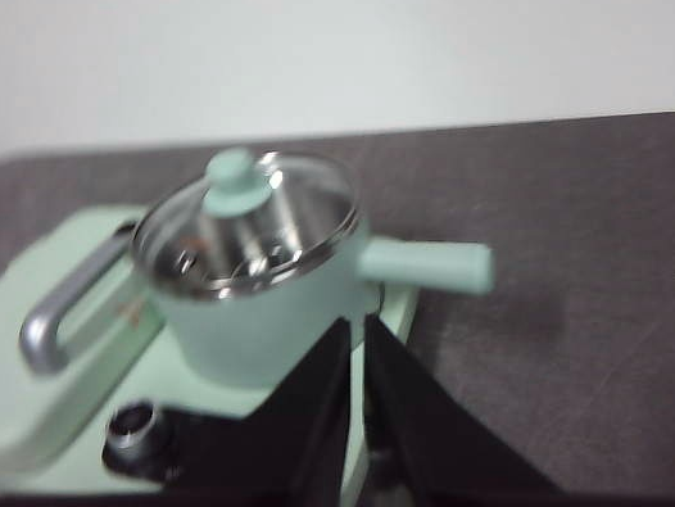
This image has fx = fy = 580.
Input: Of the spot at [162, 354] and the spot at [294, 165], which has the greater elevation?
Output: It's the spot at [294, 165].
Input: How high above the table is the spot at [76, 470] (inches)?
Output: It's 2.3 inches up.
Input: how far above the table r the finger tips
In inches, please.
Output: The tips are 9.9 inches up.
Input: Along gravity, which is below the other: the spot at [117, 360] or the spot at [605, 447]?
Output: It's the spot at [605, 447].
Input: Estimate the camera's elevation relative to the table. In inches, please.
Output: It's 13.4 inches up.
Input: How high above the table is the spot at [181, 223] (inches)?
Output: Its height is 5.1 inches.
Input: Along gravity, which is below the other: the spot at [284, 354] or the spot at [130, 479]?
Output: The spot at [130, 479] is lower.
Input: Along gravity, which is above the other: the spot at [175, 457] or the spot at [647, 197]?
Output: The spot at [175, 457] is higher.
